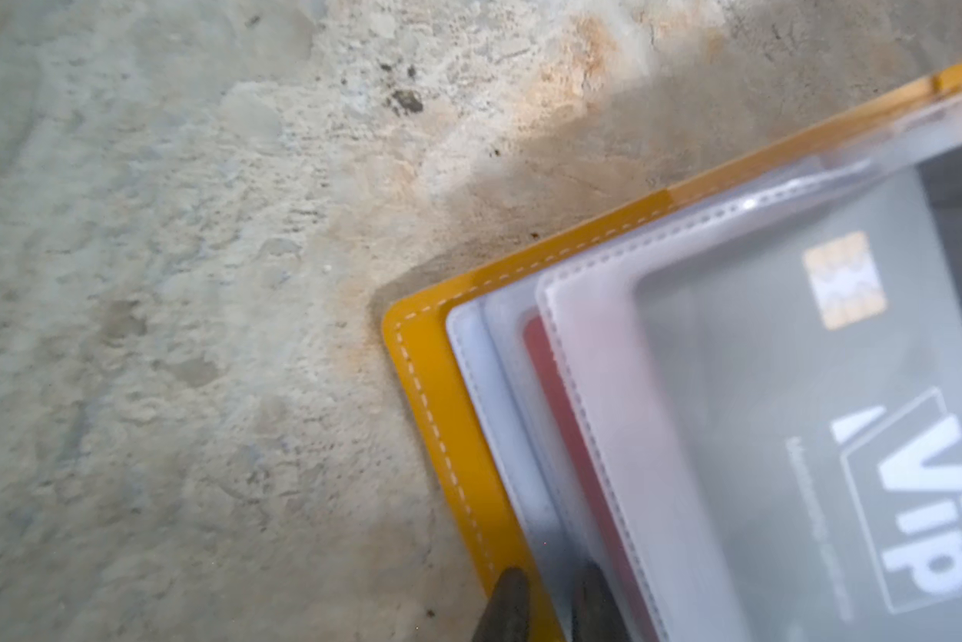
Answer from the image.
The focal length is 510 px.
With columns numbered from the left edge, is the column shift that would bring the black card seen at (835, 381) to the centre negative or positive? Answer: Negative
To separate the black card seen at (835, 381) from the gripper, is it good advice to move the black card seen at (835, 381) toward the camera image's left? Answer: No
